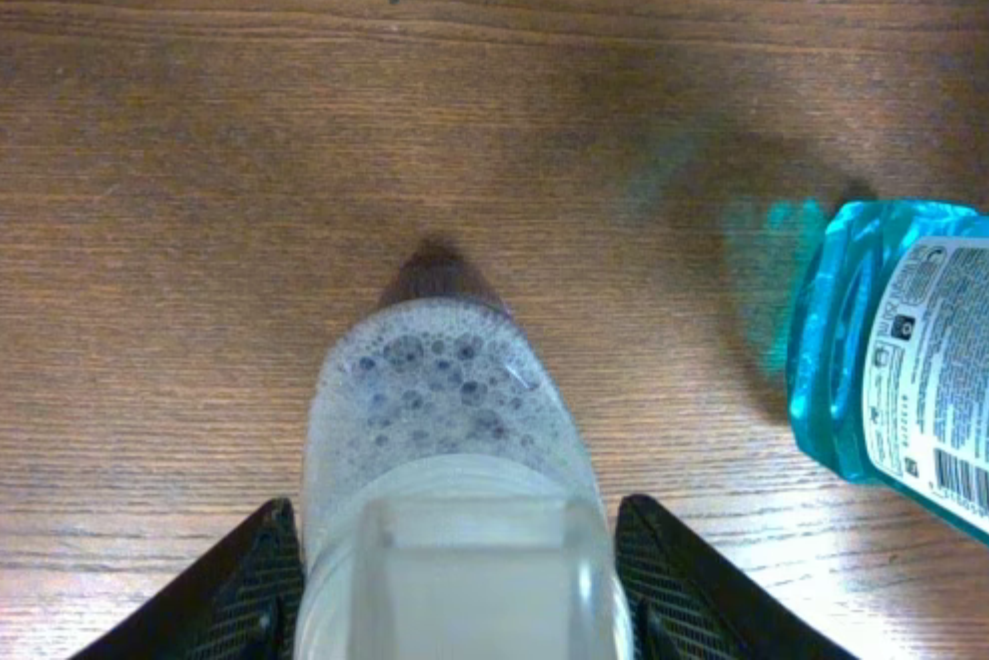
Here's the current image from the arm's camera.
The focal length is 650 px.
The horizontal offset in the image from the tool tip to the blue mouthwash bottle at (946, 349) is 10.2 cm right.
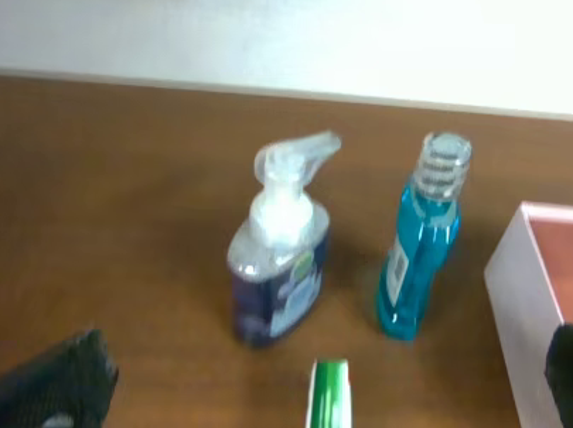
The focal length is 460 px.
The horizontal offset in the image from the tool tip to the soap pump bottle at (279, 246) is 3.7 cm left.
